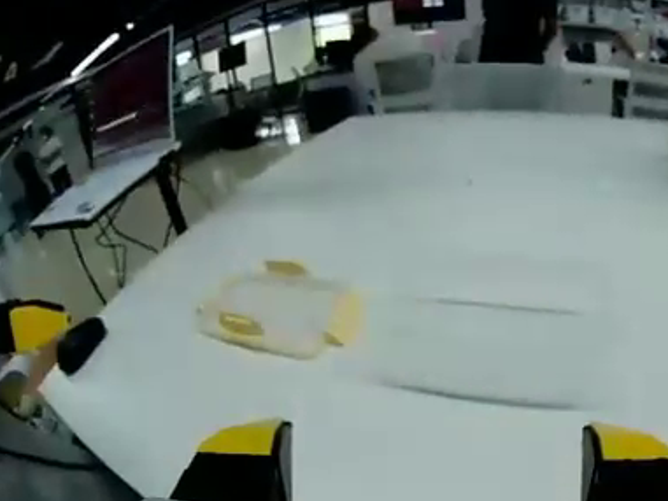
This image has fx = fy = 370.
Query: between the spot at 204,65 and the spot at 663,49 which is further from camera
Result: spot at 204,65
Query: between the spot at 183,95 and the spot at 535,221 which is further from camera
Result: spot at 183,95
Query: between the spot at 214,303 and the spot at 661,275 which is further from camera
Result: spot at 214,303
